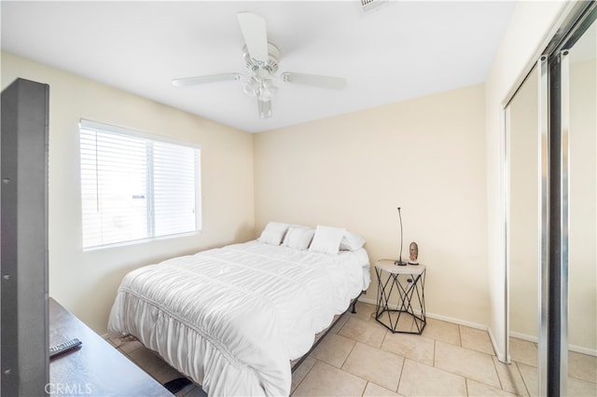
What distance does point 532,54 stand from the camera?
3.87 ft

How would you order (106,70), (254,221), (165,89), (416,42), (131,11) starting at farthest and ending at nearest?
(254,221) → (165,89) → (106,70) → (416,42) → (131,11)

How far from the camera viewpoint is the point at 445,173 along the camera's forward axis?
2.44 meters

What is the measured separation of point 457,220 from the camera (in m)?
2.39

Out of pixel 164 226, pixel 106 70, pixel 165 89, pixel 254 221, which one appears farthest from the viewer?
pixel 254 221

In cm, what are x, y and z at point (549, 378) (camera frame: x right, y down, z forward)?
(130, 93, 115)

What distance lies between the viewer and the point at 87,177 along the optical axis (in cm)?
211

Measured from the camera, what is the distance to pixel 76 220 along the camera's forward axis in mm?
2023

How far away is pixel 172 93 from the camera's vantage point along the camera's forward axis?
2396mm

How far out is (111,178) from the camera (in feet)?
7.49

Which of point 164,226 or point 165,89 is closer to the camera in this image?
point 165,89

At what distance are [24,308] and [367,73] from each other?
244 cm

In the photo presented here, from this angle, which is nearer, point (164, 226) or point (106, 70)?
point (106, 70)

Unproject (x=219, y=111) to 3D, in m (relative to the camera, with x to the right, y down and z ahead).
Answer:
(-1.03, -1.14, 2.91)

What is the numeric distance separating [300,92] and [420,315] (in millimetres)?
2891

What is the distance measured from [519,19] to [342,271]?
7.12ft

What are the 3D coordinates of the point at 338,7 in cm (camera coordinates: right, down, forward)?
(24, -116, 136)

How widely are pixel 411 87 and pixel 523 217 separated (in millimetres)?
1593

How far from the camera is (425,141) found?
254cm

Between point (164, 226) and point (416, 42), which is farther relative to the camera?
point (164, 226)

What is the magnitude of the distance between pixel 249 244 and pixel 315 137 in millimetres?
1827

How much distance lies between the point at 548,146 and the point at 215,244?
11.3 feet

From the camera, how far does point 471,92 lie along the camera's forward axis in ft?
7.57
